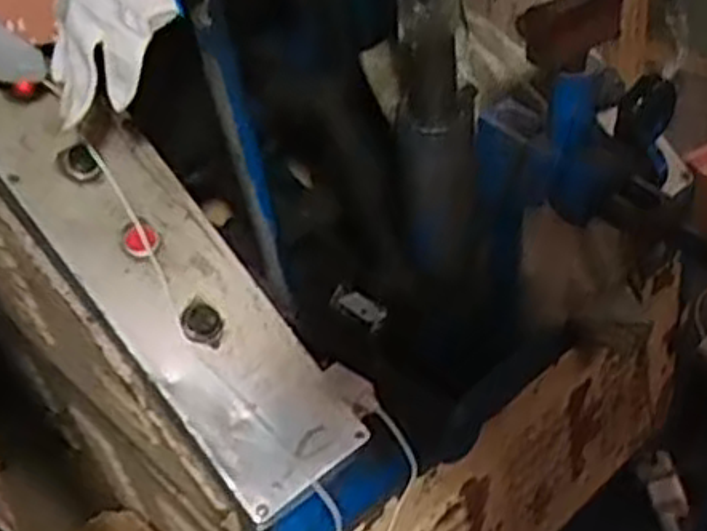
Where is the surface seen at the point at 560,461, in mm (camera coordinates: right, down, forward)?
(254, 241, 1121)

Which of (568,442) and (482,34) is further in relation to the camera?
(568,442)

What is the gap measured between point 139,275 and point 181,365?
0.291 ft

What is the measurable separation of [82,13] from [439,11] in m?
0.278

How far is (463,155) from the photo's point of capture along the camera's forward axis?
91.3 cm

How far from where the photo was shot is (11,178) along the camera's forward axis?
2.859 ft

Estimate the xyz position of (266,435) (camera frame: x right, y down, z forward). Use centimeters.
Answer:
(-7.4, 15.1, 85.5)

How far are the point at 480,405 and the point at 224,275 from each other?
278 mm

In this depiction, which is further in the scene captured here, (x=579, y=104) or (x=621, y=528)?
(x=621, y=528)

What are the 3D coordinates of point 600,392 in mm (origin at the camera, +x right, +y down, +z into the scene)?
(301, 156, 1105)

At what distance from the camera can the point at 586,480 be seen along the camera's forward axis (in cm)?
117.2

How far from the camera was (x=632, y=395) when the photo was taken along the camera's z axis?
118.4cm

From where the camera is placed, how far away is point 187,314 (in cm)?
86.6

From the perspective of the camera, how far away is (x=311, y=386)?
2.905 feet

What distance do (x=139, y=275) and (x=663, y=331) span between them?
2.181 feet

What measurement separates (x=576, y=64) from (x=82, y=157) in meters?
0.443

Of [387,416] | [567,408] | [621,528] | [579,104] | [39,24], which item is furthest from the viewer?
[621,528]

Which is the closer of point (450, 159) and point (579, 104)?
point (579, 104)

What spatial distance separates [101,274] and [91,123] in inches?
5.41

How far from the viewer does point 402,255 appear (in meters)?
1.144

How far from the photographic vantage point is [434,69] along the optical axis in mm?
838

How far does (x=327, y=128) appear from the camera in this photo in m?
1.049

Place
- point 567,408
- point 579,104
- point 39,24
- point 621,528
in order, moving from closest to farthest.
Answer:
point 579,104 < point 39,24 < point 567,408 < point 621,528
